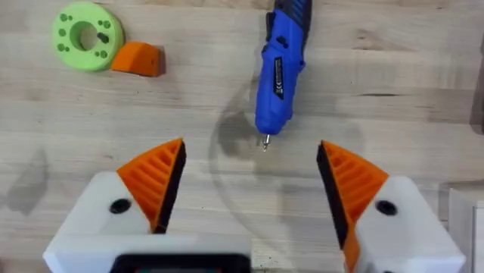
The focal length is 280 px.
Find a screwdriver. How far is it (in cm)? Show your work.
Location: (288, 21)
Opposite edges: (261, 72), (297, 76)
Size in pixels = sqrt((297 - 261)**2 + (76 - 72)**2) = 36 px
Physical size ~ 4.5 cm
Depth = focal length * physical size / size in pixels = 280 * 4.5 / 36 = 35.0 cm
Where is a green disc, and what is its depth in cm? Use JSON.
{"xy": [83, 14], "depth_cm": 35.7}
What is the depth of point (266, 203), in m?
0.400
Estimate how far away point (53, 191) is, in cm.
41.1
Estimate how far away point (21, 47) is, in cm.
38.6
